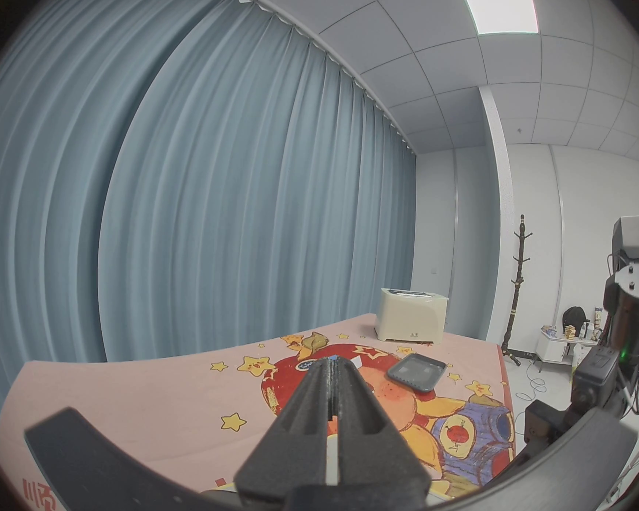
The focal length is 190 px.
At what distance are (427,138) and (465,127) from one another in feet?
2.006

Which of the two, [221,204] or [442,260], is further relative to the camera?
[442,260]

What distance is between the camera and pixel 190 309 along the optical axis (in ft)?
2.564

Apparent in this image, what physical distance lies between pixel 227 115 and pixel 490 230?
3131 mm

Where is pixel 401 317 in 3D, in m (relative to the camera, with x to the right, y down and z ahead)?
(0.264, 0.200, 0.563)

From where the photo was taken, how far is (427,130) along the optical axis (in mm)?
2202

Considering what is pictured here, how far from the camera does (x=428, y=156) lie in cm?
271.4

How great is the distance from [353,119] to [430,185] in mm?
1832

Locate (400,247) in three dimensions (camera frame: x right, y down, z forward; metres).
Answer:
(1.082, -0.118, 2.415)

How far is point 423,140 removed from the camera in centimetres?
245.5

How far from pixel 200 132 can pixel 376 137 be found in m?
1.801

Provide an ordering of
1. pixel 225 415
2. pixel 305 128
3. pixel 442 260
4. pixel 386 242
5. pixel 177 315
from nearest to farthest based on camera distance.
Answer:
1. pixel 225 415
2. pixel 177 315
3. pixel 305 128
4. pixel 386 242
5. pixel 442 260

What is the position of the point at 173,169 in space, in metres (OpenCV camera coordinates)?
(-0.656, -0.390, 0.694)

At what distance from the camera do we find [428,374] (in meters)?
0.359

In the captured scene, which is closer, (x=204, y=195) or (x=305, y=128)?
(x=204, y=195)

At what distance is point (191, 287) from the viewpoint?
78.4 centimetres

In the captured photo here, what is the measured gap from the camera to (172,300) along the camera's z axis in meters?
0.746

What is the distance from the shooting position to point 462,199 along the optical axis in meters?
2.356

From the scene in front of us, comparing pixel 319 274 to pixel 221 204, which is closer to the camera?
pixel 221 204

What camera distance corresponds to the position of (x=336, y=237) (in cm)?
149.2

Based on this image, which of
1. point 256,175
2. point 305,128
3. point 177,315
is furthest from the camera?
point 305,128

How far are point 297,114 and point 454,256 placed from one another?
2649mm

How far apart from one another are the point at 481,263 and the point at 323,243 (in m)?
2.344
